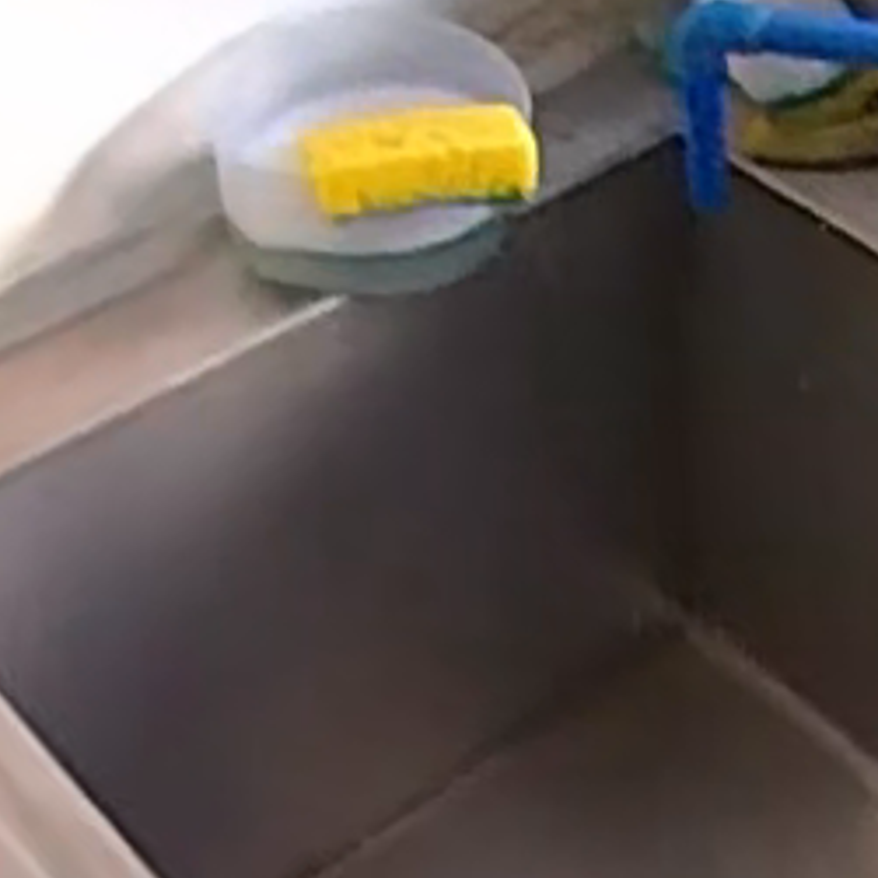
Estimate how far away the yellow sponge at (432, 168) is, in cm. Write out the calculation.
Edge pixels: (297, 168), (539, 146)
Real size ~ 10.9 cm
Size in pixels = sqrt((539 - 297)**2 + (168 - 146)**2) = 243 px
Focal length ~ 2210 px
Distance = focal length * real size / size in pixels = 2210 * 10.9 / 243 = 99.1 cm
